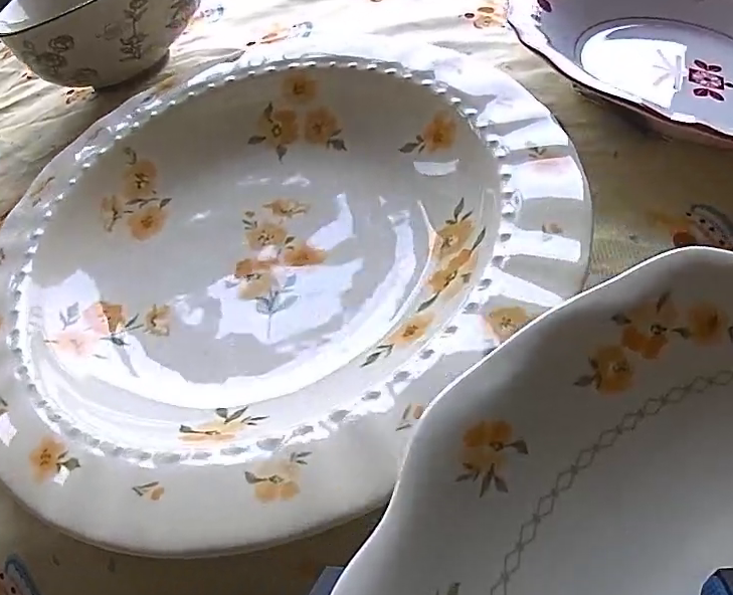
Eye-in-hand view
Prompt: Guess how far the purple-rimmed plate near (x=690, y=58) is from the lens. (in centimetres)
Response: 26.9 centimetres

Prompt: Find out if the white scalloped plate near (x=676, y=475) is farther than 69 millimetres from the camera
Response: yes

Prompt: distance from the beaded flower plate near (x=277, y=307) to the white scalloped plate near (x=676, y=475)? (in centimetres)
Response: 12.9 centimetres

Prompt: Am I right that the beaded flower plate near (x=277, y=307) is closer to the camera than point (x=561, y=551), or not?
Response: no

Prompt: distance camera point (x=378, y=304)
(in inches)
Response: 7.4 inches

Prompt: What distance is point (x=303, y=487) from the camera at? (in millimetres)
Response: 129 millimetres

